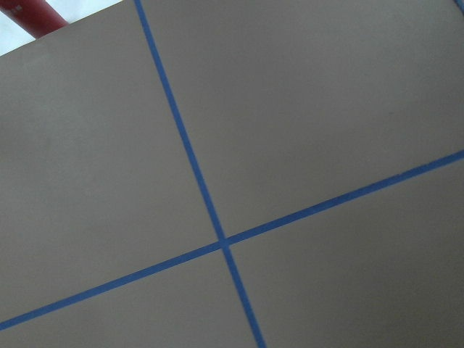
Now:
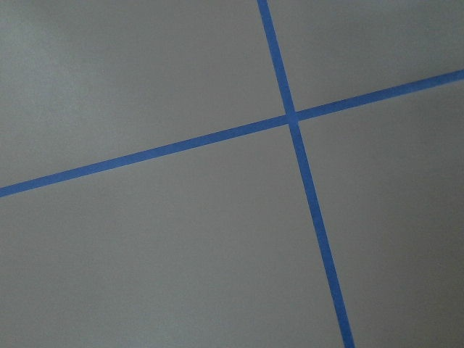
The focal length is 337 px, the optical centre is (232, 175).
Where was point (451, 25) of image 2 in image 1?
[339, 155]
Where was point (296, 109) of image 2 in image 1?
[226, 236]
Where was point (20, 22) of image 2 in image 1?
[11, 186]
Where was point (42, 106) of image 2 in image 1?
[29, 252]
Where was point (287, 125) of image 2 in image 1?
[220, 249]
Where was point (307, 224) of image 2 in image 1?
[246, 333]
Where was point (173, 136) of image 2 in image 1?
[132, 267]
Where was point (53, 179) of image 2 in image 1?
[39, 312]
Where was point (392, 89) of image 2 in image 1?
[300, 212]
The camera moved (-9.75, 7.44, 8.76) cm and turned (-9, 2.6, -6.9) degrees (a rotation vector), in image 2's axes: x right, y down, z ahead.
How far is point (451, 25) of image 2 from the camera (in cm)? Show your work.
In image 1: (339, 155)
Lens distortion: small
Without the rotation = (339, 155) rotated by (9, -2.6, 6.9) degrees = (329, 114)
Disparity in x = 329 - 451 = -122 px
Pixels from centre = 329 - 232 = 97 px
Depth = (focal length * move right - pixels from centre * move ahead) / disparity = (337 * (-9.75) - 97 * 8.76) / (-122) = (-3285.75 - 849.72) / (-122) = -4135.47 / (-122) = 33.9 cm
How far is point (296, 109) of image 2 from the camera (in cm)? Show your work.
In image 1: (226, 236)
Lens distortion: small
Without the rotation = (226, 236) rotated by (9, -2.6, 6.9) degrees = (207, 181)
Disparity in x = 207 - 296 = -89 px
Pixels from centre = 207 - 232 = -25 px
Depth = (focal length * move right - pixels from centre * move ahead) / disparity = (337 * (-9.75) - (-25) * 8.76) / (-89) = (-3285.75 - (-219)) / (-89) = -3066.75 / (-89) = 34.5 cm
